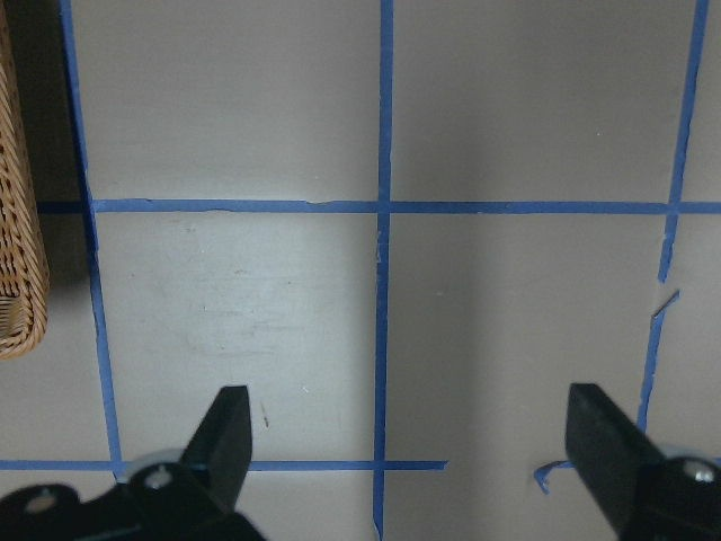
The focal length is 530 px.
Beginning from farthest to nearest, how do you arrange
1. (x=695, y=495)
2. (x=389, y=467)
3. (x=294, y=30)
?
(x=389, y=467) → (x=294, y=30) → (x=695, y=495)

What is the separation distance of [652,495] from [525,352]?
37.4 cm

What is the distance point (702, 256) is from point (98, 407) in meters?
0.54

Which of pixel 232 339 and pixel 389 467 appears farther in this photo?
pixel 389 467

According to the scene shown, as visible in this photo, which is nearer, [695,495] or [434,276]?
[695,495]

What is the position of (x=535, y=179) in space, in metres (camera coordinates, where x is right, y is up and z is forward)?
(0.133, 0.071, 0.424)

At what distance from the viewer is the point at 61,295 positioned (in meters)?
0.44

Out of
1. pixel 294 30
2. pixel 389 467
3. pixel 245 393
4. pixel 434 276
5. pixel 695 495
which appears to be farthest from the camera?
pixel 389 467

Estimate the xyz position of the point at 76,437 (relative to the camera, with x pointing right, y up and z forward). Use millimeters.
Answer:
(-262, -151, 469)

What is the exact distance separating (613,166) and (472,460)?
0.28 m

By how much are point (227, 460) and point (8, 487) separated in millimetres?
491

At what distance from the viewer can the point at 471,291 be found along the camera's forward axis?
445 millimetres

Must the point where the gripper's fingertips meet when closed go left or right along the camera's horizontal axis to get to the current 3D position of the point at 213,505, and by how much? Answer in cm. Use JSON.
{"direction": "left", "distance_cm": 3.7}

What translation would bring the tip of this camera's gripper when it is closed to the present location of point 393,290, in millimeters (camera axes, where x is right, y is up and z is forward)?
(9, 21, 284)

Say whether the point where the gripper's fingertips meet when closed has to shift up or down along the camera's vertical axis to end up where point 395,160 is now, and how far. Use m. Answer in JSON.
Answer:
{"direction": "up", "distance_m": 0.124}

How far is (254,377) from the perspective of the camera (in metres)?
0.46

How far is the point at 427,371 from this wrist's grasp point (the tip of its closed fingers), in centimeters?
30.9

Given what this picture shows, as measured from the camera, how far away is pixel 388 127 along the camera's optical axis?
0.41 meters

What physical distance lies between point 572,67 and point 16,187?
1.347ft

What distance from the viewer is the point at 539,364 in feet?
1.52

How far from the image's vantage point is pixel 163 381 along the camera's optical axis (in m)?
0.46

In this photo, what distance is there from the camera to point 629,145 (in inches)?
16.51

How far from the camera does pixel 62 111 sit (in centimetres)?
40.2

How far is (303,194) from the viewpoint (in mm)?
422

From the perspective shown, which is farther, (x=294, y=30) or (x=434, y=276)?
(x=434, y=276)

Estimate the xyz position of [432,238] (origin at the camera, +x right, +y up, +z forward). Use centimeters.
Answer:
(5.1, 2.5, 43.3)

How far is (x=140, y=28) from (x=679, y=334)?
0.50 meters
